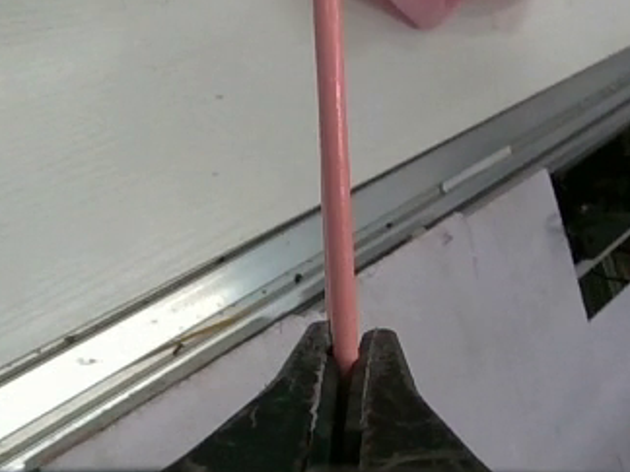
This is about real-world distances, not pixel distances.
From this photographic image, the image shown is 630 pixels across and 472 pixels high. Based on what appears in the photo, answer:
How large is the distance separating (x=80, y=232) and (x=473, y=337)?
24.7cm

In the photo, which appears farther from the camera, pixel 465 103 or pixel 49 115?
pixel 465 103

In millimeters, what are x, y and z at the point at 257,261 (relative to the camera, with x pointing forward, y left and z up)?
(387, 28, -13)

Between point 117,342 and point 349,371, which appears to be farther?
point 117,342

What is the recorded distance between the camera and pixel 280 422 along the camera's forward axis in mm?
95

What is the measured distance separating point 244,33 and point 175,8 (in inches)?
1.44

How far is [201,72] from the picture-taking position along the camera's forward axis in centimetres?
37.4

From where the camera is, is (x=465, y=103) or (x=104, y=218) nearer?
(x=104, y=218)

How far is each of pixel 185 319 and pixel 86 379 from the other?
0.052 metres

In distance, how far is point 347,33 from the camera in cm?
42.7

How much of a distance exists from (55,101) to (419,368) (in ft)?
0.788

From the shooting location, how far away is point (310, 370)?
0.117 meters

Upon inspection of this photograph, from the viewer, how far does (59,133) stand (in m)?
0.333

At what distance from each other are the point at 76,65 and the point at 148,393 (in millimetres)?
147

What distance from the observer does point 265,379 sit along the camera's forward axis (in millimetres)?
377

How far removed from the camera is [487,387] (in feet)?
1.553

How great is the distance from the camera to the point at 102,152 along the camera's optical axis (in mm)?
343

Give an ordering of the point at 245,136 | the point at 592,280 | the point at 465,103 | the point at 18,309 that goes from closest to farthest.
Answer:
the point at 18,309 → the point at 245,136 → the point at 465,103 → the point at 592,280

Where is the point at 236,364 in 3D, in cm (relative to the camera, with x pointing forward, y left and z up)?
(36.9, 3.7, -6.2)

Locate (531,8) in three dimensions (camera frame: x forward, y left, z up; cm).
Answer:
(52.6, -15.2, 15.9)

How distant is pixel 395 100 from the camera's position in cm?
44.6

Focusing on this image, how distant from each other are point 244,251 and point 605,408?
32.9 centimetres

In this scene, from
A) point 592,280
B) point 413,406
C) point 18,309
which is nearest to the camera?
point 413,406
